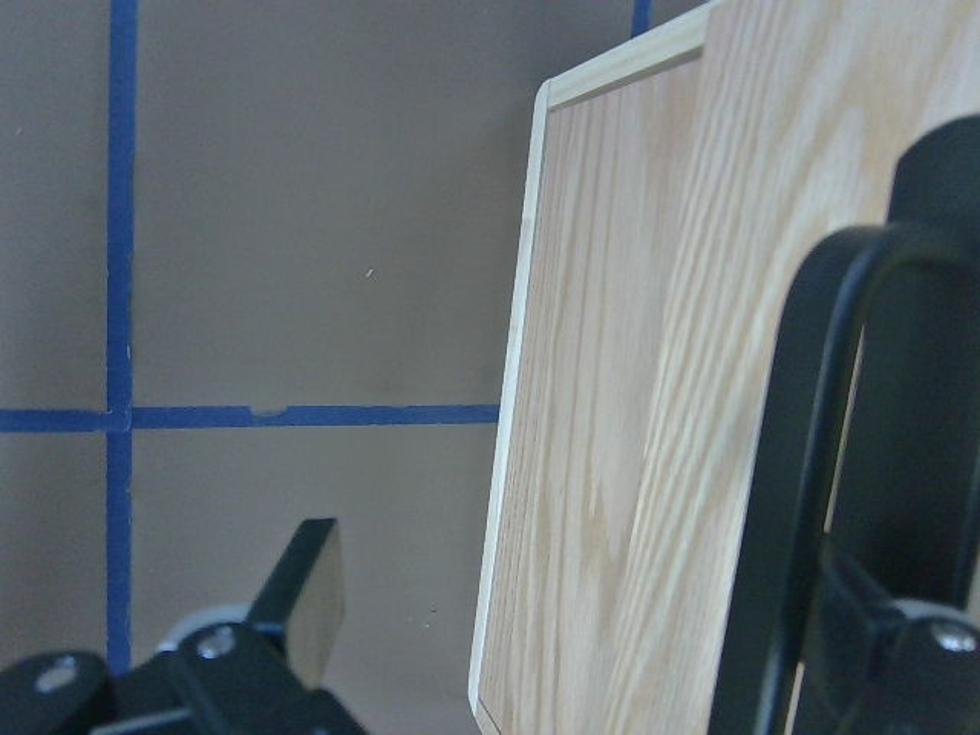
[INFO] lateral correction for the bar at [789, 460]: Right
